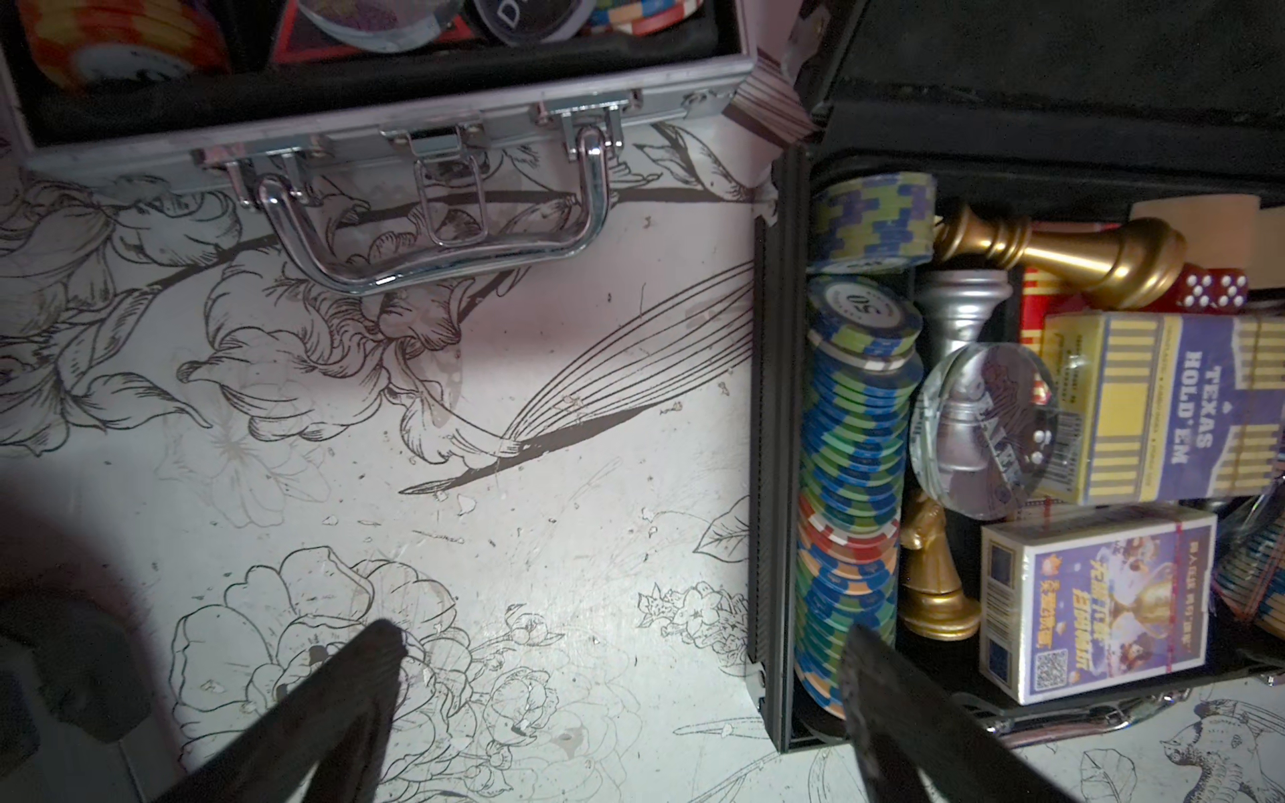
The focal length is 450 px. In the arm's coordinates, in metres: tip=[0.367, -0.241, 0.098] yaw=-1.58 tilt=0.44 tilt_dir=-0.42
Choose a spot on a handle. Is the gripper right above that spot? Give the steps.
Handle: pixel (470, 257)
Going straight down, the gripper lands at: (582, 513)
Offset right in the image: about -0.038 m
Offset up in the image: about 0.090 m
Image right, in the arm's axes = (cos(yaw), sin(yaw)) = (cos(-1.58), sin(-1.58)) = (-0.009, -1.000)
Image up, in the arm's axes = (-sin(yaw), cos(yaw)) = (1.000, -0.009)
Move = offset right * image right + offset up * image up = -0.038 * (-0.009, -1.000) + 0.090 * (1.000, -0.009) = (0.090, 0.037) m
Target = tip + move = (0.367, -0.241) + (0.090, 0.037) = (0.457, -0.204) m
Distance to move = sqrt(0.090^2 + 0.037^2) = 0.097 m
Lined up (within 0.02 m)? 0.097 >= 0.02, so no
